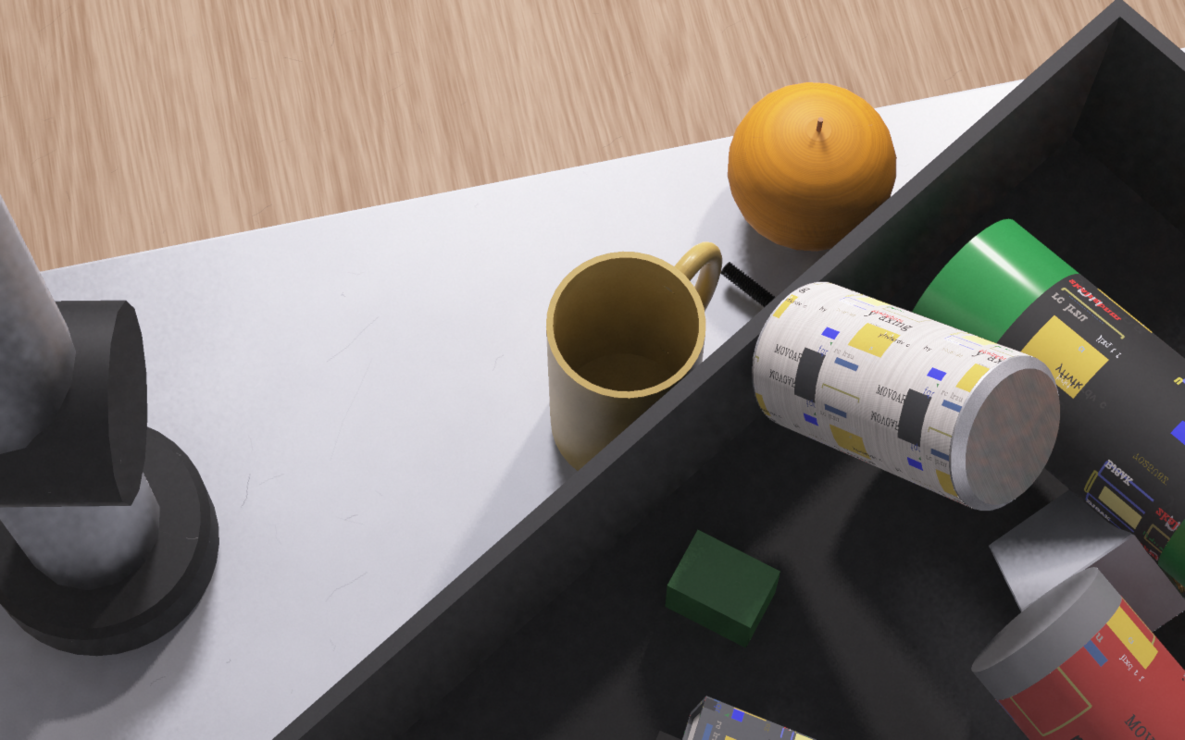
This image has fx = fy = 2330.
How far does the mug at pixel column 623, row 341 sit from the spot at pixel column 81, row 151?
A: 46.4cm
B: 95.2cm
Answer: B: 95.2cm
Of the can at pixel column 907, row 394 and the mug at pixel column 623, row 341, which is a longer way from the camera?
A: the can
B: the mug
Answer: B: the mug
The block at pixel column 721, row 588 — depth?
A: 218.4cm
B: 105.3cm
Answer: B: 105.3cm
